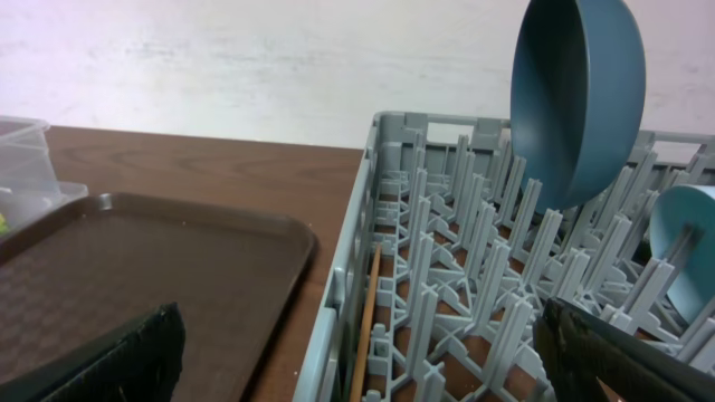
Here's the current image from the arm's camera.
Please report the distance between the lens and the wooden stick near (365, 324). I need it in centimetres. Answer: ~27.5 centimetres
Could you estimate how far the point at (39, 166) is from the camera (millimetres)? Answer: ~392 millimetres
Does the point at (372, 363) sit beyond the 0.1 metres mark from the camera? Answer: Yep
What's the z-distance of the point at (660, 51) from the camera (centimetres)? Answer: ~47.6 centimetres
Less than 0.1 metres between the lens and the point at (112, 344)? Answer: Yep
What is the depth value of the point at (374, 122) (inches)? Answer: ~17.2 inches
